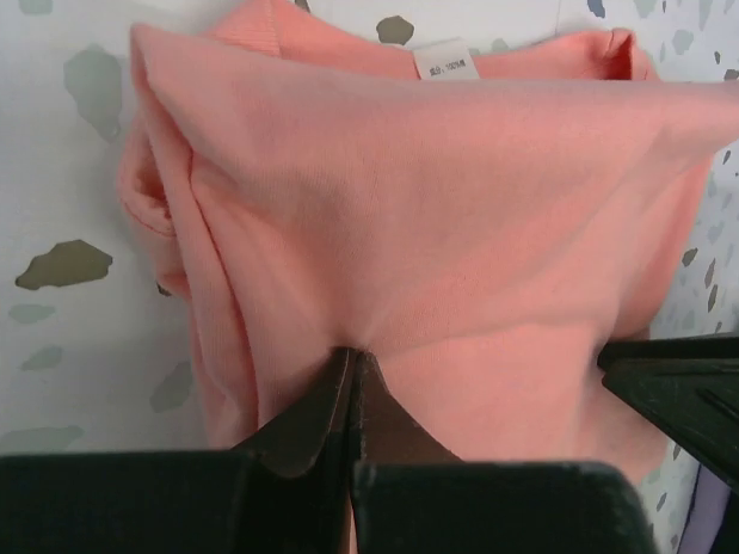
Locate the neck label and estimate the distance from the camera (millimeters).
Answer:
(445, 59), 154 millimeters

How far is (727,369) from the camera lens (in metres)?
0.19

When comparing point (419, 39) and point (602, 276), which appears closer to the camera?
point (419, 39)

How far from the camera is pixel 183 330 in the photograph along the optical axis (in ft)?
0.42

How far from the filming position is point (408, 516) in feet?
0.10

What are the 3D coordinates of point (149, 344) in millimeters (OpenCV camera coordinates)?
(-58, 18, 124)

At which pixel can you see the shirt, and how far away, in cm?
(445, 208), 13.8 cm

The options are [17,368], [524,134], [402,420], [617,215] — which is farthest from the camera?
[617,215]

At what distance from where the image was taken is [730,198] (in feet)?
0.99

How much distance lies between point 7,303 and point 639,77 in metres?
0.23

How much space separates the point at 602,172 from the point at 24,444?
0.18 m

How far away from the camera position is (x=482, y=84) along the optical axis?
13.9 cm

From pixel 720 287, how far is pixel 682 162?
186 millimetres

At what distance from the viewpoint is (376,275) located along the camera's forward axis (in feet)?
0.45

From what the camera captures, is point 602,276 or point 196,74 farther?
point 602,276

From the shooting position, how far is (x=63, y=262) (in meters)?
0.11

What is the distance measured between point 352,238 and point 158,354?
6.1cm

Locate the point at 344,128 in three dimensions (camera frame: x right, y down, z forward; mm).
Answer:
(-6, -38, 119)

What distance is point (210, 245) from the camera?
114 mm
